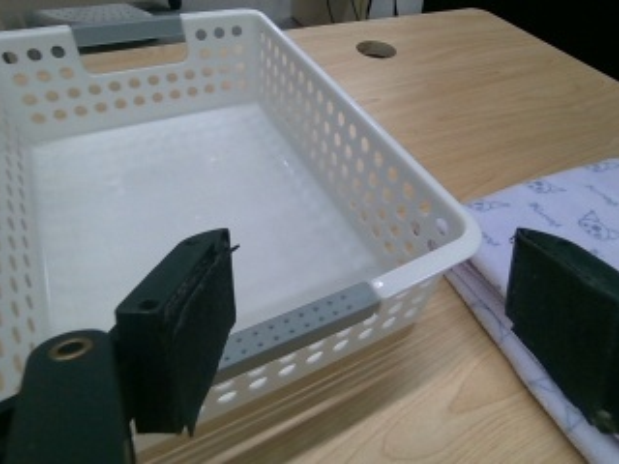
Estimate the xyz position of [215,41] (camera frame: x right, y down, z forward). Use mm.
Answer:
(-77, -158, 349)

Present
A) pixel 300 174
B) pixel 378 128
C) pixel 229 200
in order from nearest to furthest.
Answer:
1. pixel 378 128
2. pixel 229 200
3. pixel 300 174

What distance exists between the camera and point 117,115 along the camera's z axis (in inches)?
13.76

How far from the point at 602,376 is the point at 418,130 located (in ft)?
1.14

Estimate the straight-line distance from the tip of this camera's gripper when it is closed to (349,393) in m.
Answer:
0.13

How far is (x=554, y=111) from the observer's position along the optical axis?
0.43 m

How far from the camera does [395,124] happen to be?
39.3cm

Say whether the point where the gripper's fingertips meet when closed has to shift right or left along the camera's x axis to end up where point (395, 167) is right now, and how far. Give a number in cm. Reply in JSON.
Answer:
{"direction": "right", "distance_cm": 3.3}

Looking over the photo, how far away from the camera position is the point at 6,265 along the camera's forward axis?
0.21 m

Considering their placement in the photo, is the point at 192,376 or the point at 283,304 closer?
the point at 192,376

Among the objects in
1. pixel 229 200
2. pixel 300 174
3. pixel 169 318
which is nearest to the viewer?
pixel 169 318

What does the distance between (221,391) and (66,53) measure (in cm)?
27.3

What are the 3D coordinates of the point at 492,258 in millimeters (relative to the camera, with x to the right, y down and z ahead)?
(108, 15, 242)

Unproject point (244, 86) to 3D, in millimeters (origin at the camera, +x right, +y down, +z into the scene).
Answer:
(-59, -133, 384)

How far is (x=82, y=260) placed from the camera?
26.4cm

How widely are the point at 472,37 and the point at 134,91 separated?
0.44 meters

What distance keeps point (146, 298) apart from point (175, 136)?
0.31 m

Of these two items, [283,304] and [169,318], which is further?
[283,304]

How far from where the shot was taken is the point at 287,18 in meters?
2.02

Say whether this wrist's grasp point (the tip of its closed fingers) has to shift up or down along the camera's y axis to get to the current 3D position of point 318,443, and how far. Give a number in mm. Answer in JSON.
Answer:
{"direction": "down", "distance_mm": 95}

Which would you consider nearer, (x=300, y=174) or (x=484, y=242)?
(x=484, y=242)

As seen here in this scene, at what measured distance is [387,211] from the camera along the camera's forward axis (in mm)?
247

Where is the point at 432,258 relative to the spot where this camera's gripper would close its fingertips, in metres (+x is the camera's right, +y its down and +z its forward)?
(0.037, 0.005, 0.064)

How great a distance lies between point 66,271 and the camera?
0.843 feet

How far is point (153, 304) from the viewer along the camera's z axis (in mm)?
69

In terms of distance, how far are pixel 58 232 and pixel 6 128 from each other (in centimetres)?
8.3

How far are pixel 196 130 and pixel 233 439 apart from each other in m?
0.26
